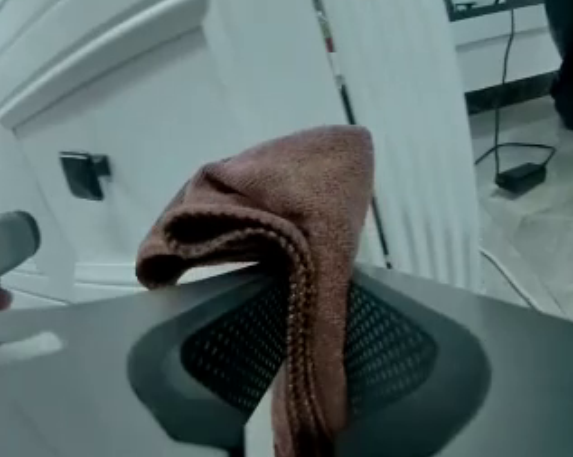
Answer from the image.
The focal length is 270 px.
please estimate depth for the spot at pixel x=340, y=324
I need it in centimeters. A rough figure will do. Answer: Depth: 10 cm.
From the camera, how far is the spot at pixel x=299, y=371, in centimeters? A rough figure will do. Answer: About 11 cm.
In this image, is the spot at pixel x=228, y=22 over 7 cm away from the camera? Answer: Yep
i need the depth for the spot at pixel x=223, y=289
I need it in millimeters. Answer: I'd estimate 90 mm.
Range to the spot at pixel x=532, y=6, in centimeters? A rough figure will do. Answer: Maybe 56 cm.
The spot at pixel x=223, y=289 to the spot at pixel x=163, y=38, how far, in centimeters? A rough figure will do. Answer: Just about 11 cm.
